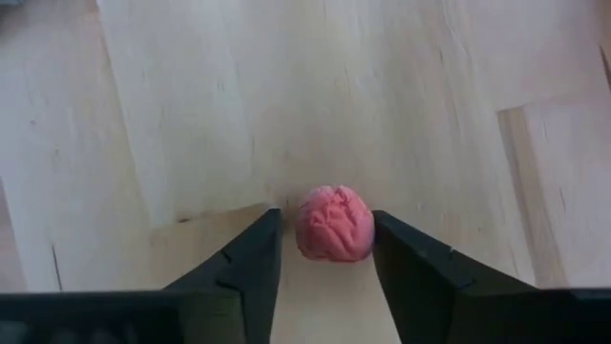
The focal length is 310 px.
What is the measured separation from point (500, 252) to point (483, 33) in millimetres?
79

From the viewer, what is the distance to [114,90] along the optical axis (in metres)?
0.107

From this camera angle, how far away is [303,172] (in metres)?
0.110

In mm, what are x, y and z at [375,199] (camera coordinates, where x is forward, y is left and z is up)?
(110, -25, -10)

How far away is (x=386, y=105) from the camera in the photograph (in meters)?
0.111

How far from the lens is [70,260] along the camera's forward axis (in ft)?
0.352

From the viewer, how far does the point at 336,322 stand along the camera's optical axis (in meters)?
0.110

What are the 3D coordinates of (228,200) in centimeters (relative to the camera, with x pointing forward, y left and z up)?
(10.9, 2.7, -1.0)

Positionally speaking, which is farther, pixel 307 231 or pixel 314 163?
pixel 314 163

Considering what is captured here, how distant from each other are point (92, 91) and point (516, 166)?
0.152 meters

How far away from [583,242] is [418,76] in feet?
0.279

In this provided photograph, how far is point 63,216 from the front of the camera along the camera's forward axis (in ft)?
0.352

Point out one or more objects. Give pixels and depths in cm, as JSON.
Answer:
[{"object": "little red strawberry", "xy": [333, 223], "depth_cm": 8.6}]

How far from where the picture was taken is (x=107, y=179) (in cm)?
10.8

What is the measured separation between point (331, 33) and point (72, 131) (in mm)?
97

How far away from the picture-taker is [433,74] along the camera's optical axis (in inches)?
4.37

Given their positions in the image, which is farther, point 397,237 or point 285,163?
point 285,163
